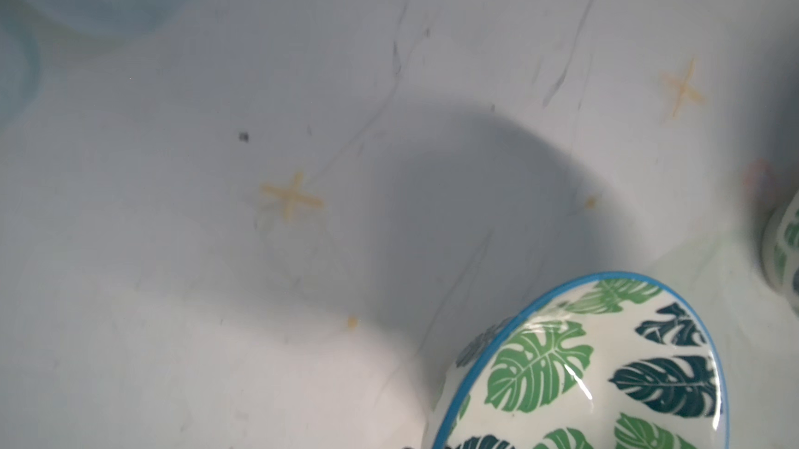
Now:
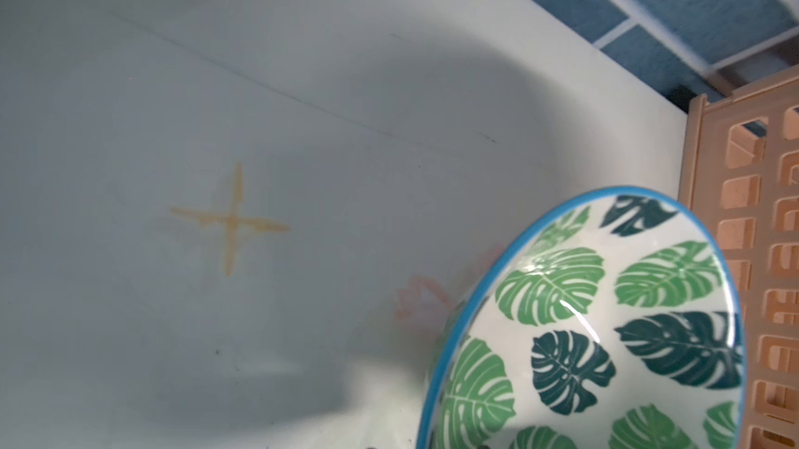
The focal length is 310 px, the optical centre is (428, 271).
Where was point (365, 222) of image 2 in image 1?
[740, 115]
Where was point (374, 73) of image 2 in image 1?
[767, 23]
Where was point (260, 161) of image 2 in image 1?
[701, 61]
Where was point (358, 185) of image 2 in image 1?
[742, 90]
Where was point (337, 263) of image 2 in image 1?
[721, 135]
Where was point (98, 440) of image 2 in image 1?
[604, 184]
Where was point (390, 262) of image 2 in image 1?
[747, 145]
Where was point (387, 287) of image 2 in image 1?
[742, 161]
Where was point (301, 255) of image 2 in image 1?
[706, 123]
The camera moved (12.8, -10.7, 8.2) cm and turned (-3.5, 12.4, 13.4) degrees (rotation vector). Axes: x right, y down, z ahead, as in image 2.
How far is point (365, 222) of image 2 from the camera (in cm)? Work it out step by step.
Match in image 1: (740, 115)
Lens distortion: small, but non-square pixels can throw off triangulation
Estimated depth: about 10.9 cm
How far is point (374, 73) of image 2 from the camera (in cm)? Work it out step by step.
Match in image 1: (767, 23)
Lens distortion: small, but non-square pixels can throw off triangulation
Estimated depth: about 10.9 cm
